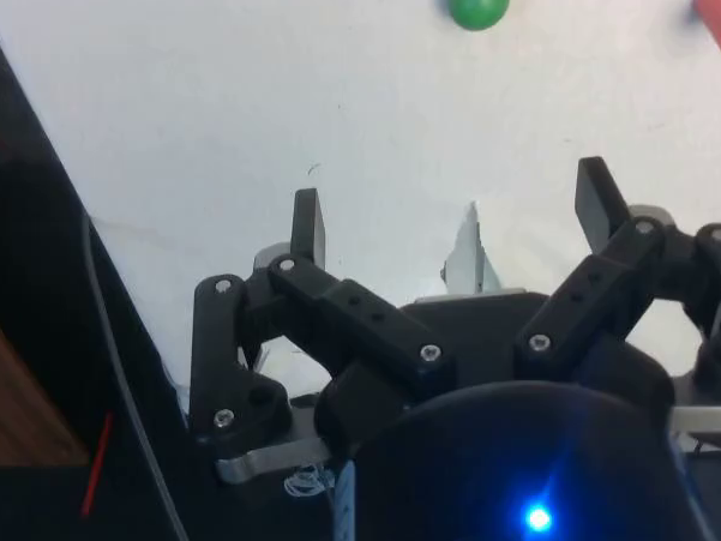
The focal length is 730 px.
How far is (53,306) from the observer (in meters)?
1.226

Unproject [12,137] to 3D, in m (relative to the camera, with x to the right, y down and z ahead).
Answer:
(-0.585, -0.223, 1.242)

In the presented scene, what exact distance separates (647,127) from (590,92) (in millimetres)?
65

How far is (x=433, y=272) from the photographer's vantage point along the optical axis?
0.764 m

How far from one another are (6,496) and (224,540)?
31.5cm

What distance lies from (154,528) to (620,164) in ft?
2.502

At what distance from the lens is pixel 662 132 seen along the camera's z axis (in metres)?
0.632

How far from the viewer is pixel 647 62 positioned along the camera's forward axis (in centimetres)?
58.3

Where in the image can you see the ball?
[478,2]

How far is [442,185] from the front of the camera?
676 millimetres

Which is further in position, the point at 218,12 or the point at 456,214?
the point at 456,214

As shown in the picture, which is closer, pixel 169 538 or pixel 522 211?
pixel 522 211

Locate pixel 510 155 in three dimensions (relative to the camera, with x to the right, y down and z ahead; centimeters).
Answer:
(13.3, -10.2, 65.1)

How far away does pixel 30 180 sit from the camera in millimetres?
1270

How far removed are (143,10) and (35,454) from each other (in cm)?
72.9

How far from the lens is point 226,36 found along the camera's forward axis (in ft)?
1.872

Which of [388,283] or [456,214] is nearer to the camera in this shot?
[456,214]

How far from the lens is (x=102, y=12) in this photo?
558mm
